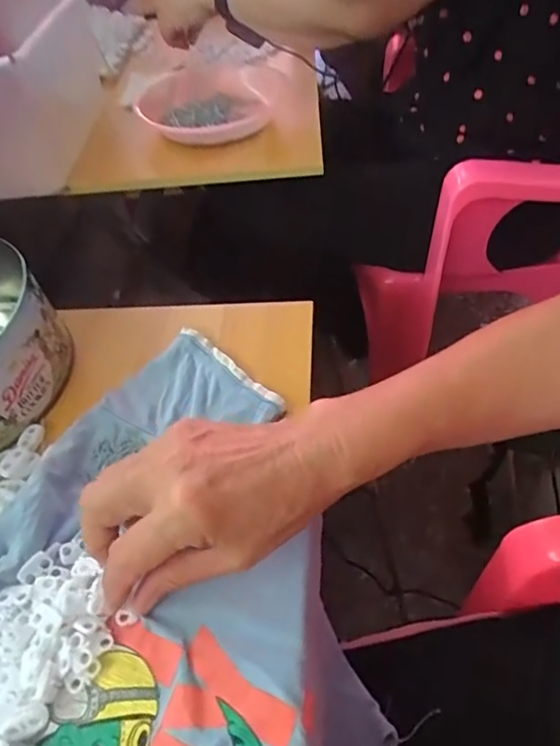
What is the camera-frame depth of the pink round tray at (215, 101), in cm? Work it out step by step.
Edges: (134, 105), (273, 105)
Physical size parallel to the image plane: about 17.7 cm
Apparent size = 273 - 134 = 139 px
Focal length: about 550 px
Distance from the camera = focal length * physical size / apparent size = 550 * 17.7 / 139 = 70.0 cm
